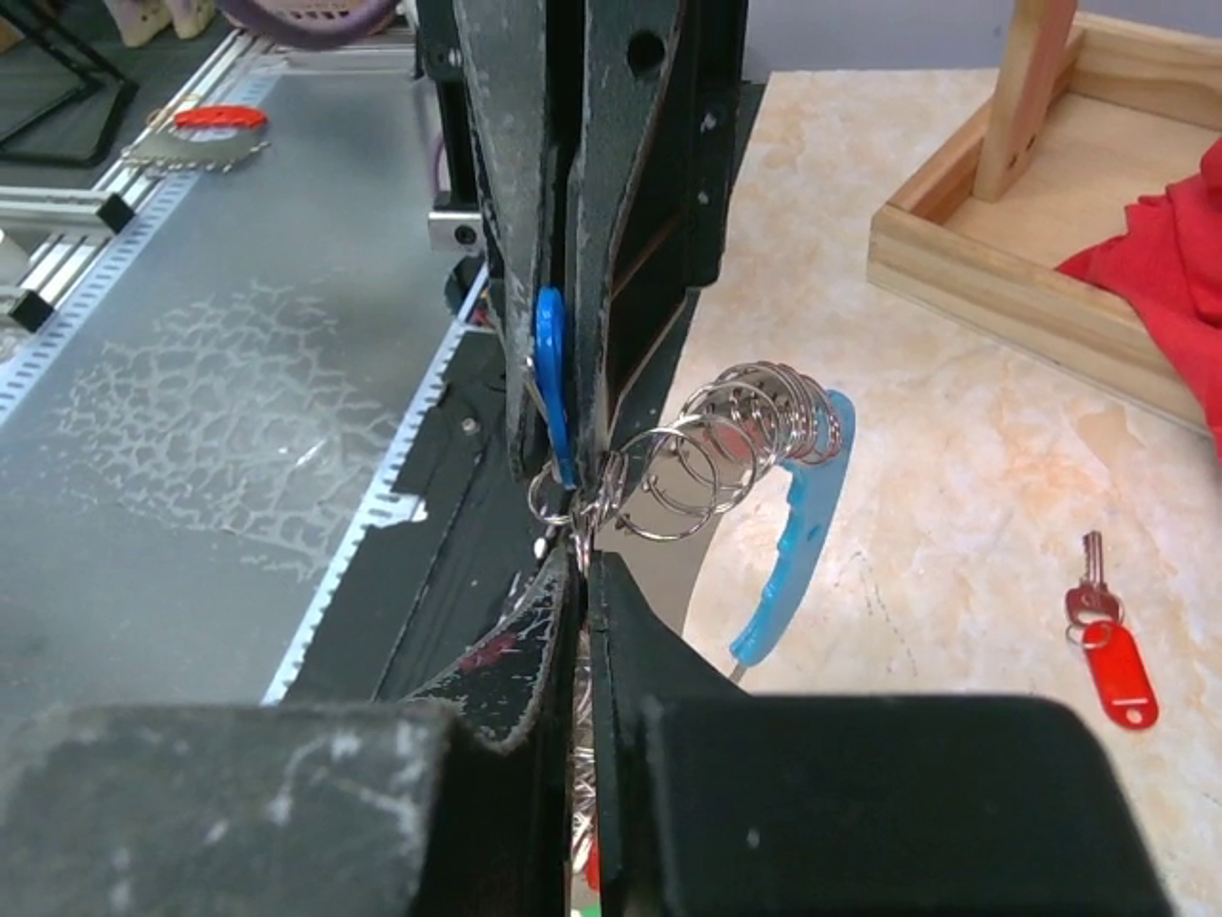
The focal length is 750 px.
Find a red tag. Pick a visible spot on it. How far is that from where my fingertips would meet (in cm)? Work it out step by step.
Where the fingertips would meet: at (591, 566), depth ≈ 14.9 cm
Red tag: at (1114, 658), depth ≈ 33.9 cm
Forward = object depth − fingertip depth = 33.9 − 14.9 = 19.0 cm
Right of the fingertips ≈ 23.5 cm
Down from the fingertips ≈ 6.8 cm
Straight-line distance = √(forward² + right² + down²) = √(19.0² + 23.5² + 6.8²) = 31.0 cm
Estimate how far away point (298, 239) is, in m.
0.618
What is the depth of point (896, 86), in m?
0.578
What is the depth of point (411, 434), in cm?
48.6
